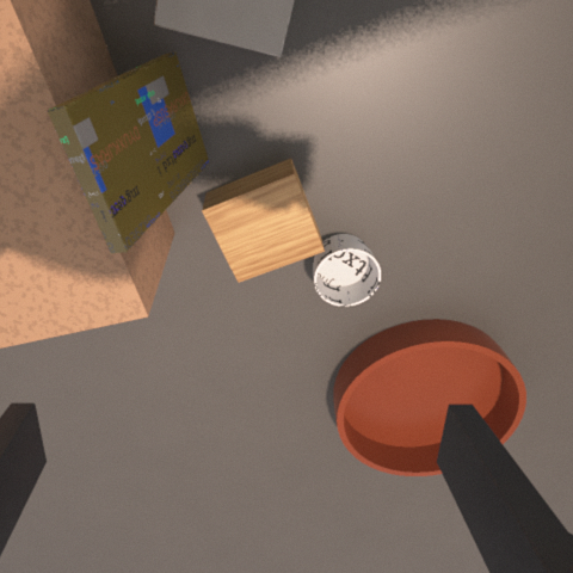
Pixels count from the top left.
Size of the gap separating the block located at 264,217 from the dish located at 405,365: 87 mm
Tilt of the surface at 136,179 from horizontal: 74 degrees
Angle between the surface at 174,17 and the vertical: 90 degrees
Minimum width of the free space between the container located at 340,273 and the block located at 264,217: 5 mm
